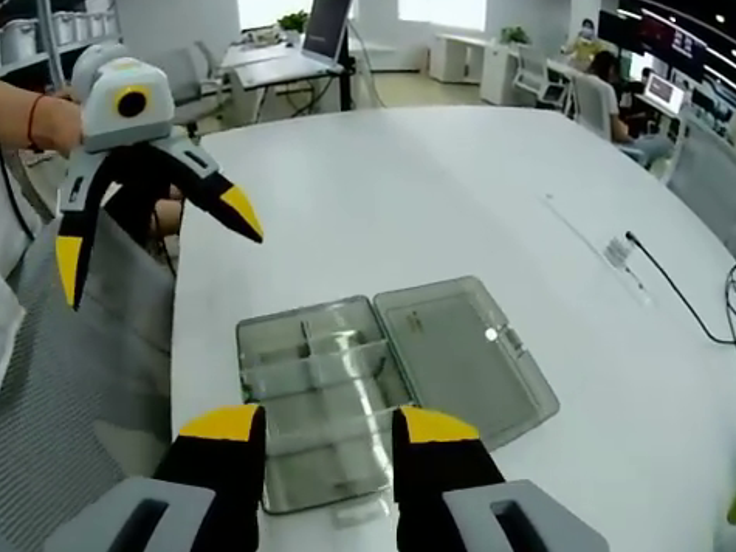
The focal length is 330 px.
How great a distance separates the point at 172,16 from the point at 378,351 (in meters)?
4.496

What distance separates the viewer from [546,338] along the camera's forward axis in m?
0.312

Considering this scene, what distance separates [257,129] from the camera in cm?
69.6

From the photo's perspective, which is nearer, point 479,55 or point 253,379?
point 253,379

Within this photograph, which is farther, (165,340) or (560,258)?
(560,258)

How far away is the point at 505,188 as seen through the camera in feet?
1.717

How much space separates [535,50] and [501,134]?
3152 mm

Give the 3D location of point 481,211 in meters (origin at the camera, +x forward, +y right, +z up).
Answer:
(0.467, 0.172, 0.094)

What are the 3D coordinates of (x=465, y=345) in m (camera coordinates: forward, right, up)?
(0.279, 0.088, -0.061)

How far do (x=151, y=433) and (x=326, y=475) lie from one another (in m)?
0.163

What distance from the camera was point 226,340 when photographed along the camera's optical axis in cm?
29.8

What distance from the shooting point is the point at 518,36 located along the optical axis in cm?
303.8

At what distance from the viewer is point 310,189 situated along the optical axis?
1.623 feet

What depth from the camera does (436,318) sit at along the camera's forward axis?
29.7cm

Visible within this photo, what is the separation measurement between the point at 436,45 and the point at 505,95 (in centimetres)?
157.5

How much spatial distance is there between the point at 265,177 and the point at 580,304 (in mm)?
516

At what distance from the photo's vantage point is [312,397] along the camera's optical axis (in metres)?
0.263

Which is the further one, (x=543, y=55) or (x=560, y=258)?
(x=543, y=55)

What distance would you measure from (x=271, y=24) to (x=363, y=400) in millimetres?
4845

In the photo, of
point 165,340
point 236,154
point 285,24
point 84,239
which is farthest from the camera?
point 285,24

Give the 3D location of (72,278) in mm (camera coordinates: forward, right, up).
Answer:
(137, -176, -4)

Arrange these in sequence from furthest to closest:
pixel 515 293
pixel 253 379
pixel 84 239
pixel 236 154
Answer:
1. pixel 236 154
2. pixel 515 293
3. pixel 253 379
4. pixel 84 239

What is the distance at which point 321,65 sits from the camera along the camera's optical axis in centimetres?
75.8
